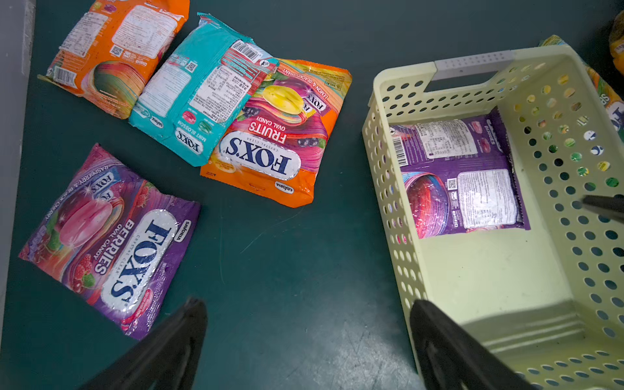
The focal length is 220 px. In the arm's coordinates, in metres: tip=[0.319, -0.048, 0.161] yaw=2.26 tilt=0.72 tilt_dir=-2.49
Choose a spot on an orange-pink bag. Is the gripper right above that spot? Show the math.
Orange-pink bag: at (270, 135)
Where the gripper would land: (304, 273)
Gap right in the image ≈ -0.039 m
Gap up in the image ≈ 0.143 m
Image right, in the arm's axes = (cos(yaw), sin(yaw)) = (cos(2.26), sin(2.26)) = (-0.636, 0.772)
Image up, in the arm's axes = (-sin(yaw), cos(yaw)) = (-0.772, -0.636)
Move = gap right × image right + gap up × image up = -0.039 × (-0.636, 0.772) + 0.143 × (-0.772, -0.636) = (-0.086, -0.121) m
Target = tip + move = (0.319, -0.048) + (-0.086, -0.121) = (0.233, -0.169) m
Length of the move = √((-0.086)² + (-0.121)²) = 0.148 m
Lined up (within 0.02 m)? 0.148 ≥ 0.02, so no
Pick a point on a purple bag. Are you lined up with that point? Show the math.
Purple bag: at (108, 239)
Where the gripper would land: (304, 273)
Gap right in the image ≈ -0.195 m
Gap up in the image ≈ 0.034 m
Image right, in the arm's axes = (cos(yaw), sin(yaw)) = (cos(2.26), sin(2.26)) = (-0.636, 0.772)
Image up, in the arm's axes = (-sin(yaw), cos(yaw)) = (-0.772, -0.636)
Move = gap right × image right + gap up × image up = -0.195 × (-0.636, 0.772) + 0.034 × (-0.772, -0.636) = (0.098, -0.172) m
Target = tip + move = (0.319, -0.048) + (0.098, -0.172) = (0.417, -0.220) m
Length of the move = √(0.098² + (-0.172)²) = 0.198 m
Lined up (within 0.02 m)? 0.198 ≥ 0.02, so no
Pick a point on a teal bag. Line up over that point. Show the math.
Teal bag: at (199, 98)
Where the gripper would land: (304, 273)
Gap right in the image ≈ -0.122 m
Gap up in the image ≈ 0.184 m
Image right, in the arm's axes = (cos(yaw), sin(yaw)) = (cos(2.26), sin(2.26)) = (-0.636, 0.772)
Image up, in the arm's axes = (-sin(yaw), cos(yaw)) = (-0.772, -0.636)
Move = gap right × image right + gap up × image up = -0.122 × (-0.636, 0.772) + 0.184 × (-0.772, -0.636) = (-0.064, -0.211) m
Target = tip + move = (0.319, -0.048) + (-0.064, -0.211) = (0.255, -0.259) m
Length of the move = √((-0.064)² + (-0.211)²) = 0.220 m
Lined up before moving (within 0.02 m)? 0.220 ≥ 0.02, so no
